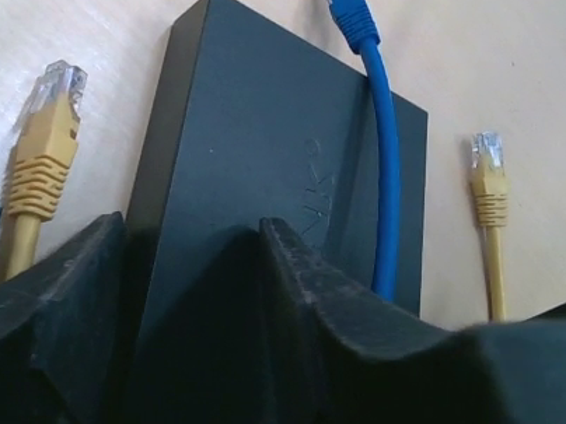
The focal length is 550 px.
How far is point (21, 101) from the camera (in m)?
0.13
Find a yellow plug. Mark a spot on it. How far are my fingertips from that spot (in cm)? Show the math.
Where the fingertips would meet: at (191, 225), depth ~ 14.9 cm
Yellow plug: at (486, 171), depth ~ 23.5 cm
Ahead = object depth - fingertip depth = 23.5 - 14.9 = 8.6 cm
Right of the fingertips ~ 12.4 cm
Down from the fingertips ~ -1.4 cm
Total distance = sqrt(ahead**2 + right**2 + down**2) = sqrt(8.6**2 + 12.4**2 + (-1.4)**2) = 15.2 cm
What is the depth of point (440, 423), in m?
0.04
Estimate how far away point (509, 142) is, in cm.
25.8
